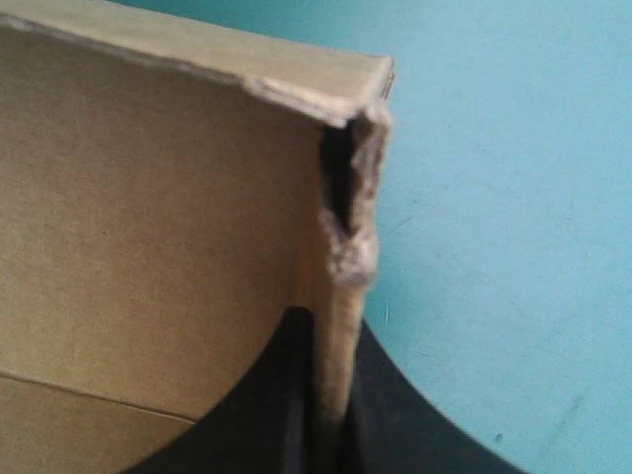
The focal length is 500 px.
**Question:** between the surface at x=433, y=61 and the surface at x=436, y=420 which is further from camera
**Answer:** The surface at x=433, y=61.

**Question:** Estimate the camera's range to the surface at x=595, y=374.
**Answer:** 0.239 m.

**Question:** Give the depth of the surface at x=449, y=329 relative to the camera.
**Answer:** 0.241 m.

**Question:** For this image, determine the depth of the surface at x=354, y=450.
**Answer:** 0.072 m.

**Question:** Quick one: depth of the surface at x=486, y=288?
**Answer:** 0.240 m.

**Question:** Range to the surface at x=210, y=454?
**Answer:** 0.065 m.

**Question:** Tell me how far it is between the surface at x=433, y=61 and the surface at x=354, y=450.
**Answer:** 0.208 m.

